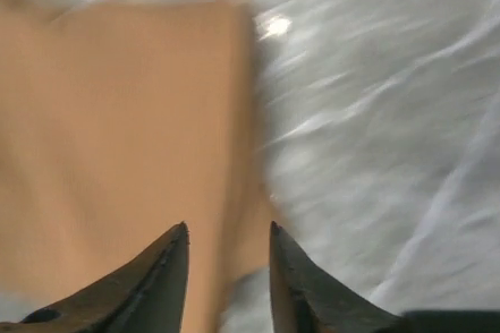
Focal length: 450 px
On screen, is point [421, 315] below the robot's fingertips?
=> yes
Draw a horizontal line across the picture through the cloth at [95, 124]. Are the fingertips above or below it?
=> below
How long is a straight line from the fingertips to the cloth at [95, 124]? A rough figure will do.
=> roughly 12 cm
